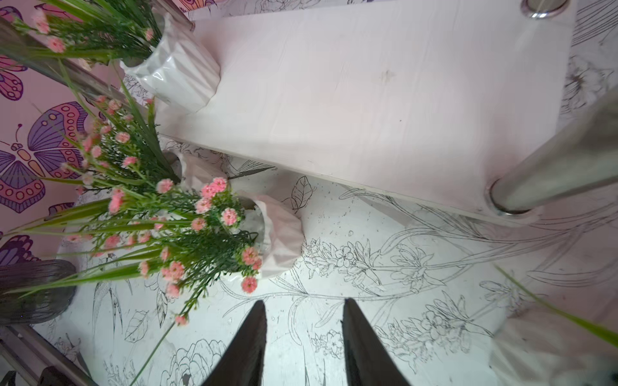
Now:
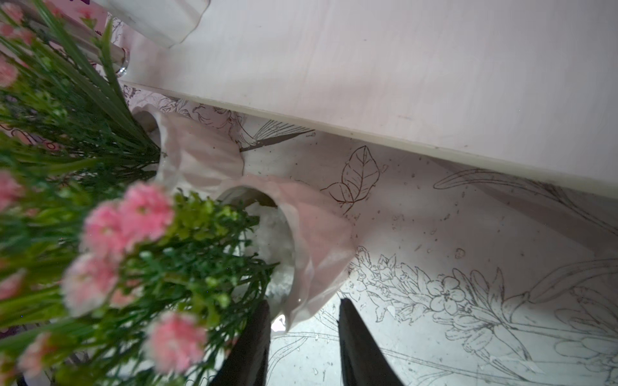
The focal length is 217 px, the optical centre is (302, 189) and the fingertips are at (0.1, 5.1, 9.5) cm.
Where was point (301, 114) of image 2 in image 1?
[265, 158]
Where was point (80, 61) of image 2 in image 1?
[142, 124]
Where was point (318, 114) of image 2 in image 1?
[273, 158]
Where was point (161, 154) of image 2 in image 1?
[182, 178]
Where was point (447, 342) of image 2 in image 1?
[344, 283]
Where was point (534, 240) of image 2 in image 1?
[382, 223]
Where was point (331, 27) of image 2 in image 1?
[281, 116]
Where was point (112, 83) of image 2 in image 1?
[154, 135]
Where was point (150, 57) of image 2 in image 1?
[172, 118]
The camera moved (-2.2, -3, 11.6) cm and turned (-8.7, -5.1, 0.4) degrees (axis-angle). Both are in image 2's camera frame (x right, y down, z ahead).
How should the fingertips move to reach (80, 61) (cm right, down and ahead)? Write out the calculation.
Same point in image 1: (142, 124)
Lens distortion: small
With the camera's turn undone = (142, 124) rotated by (8.7, 5.1, -0.4) degrees = (162, 92)
Parallax in x = 162 - 80 = 82 px
Pixels from centre = 162 - 302 = -140 px
Depth = (focal length * move right - pixels from centre * move ahead) / parallax = (217 * (-2.2) - (-140) * 11.6) / 82 = (-477.4 - (-1624)) / 82 = 1146.6 / 82 = 14.0 cm
Right of the camera ≈ -14.4 cm
Down from the camera ≈ -7.8 cm
Offset = (right, down, depth) - fingertips = (-14.4, -7.8, 14.0) - (0.1, 5.1, 9.5) = (-14.5, -12.9, 4.5) cm
Would closing now pinch that exact spot? no
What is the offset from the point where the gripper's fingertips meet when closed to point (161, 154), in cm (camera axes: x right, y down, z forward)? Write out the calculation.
Same point in image 1: (182, 178)
Lens distortion: small
With the camera's turn undone = (182, 178) rotated by (8.7, 5.1, -0.4) degrees = (204, 146)
Parallax in x = 204 - 161 = 43 px
Pixels from centre = 204 - 302 = -98 px
Depth = (focal length * move right - pixels from centre * move ahead) / parallax = (217 * (-2.2) - (-98) * 11.6) / 43 = (-477.4 - (-1136.8)) / 43 = 659.4 / 43 = 15.3 cm
Right of the camera ≈ -9.9 cm
Down from the camera ≈ -2.3 cm
Offset = (right, down, depth) - fingertips = (-9.9, -2.3, 15.3) - (0.1, 5.1, 9.5) = (-10.0, -7.4, 5.8) cm
Would closing now pinch that exact spot? no
